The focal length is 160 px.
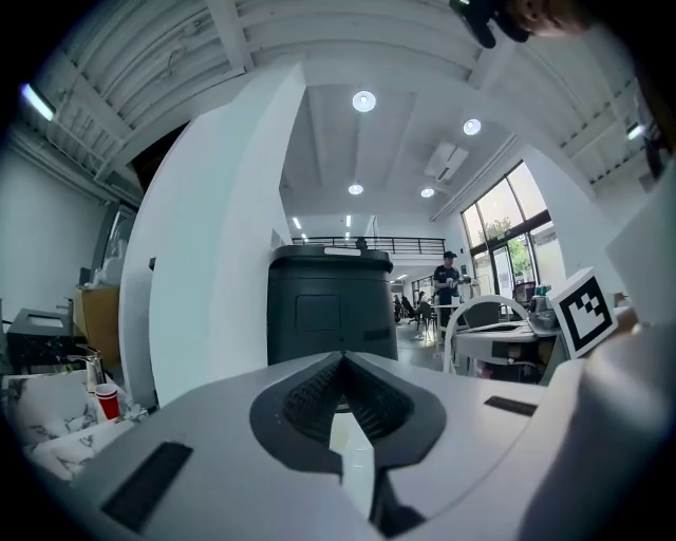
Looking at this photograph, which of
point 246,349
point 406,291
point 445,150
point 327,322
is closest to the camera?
point 246,349

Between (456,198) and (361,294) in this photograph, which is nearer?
(361,294)

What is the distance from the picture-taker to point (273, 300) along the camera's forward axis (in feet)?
1.801

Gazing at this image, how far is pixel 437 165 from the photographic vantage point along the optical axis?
177.21 inches

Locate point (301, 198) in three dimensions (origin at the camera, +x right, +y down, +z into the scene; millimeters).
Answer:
(-1647, -3185, 6335)

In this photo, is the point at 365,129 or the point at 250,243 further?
the point at 365,129

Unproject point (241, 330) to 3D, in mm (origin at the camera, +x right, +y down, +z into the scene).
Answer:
(-222, 129, 315)

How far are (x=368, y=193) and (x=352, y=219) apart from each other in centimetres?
129.8

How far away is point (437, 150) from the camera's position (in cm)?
392.4

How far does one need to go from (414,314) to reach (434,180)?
533.7cm

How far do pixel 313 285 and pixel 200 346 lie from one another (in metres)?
0.387

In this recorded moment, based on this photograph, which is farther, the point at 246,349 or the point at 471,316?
the point at 471,316

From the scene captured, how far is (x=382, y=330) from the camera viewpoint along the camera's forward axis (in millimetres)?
597

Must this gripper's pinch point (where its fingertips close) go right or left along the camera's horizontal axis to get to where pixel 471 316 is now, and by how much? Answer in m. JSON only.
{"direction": "right", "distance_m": 1.341}

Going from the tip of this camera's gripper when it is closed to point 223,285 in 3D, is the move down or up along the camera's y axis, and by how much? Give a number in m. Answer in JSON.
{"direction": "up", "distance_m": 0.029}

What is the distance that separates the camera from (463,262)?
5.450 metres

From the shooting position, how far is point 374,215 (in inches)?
252.51

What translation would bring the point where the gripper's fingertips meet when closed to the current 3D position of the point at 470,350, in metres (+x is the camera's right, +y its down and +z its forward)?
(0.158, 0.046, 0.048)

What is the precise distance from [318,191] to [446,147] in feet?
16.445

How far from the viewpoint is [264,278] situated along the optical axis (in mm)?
461

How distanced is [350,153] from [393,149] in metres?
1.536

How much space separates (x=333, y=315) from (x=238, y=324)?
31.7 cm

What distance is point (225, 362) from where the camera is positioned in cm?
24.3

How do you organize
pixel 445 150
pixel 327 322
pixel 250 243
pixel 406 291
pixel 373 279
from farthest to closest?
1. pixel 406 291
2. pixel 445 150
3. pixel 373 279
4. pixel 327 322
5. pixel 250 243

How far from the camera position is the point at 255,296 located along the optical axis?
0.393 meters

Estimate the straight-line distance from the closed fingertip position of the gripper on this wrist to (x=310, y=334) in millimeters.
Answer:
452

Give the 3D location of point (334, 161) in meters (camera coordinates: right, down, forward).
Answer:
(-0.224, -4.215, 5.299)
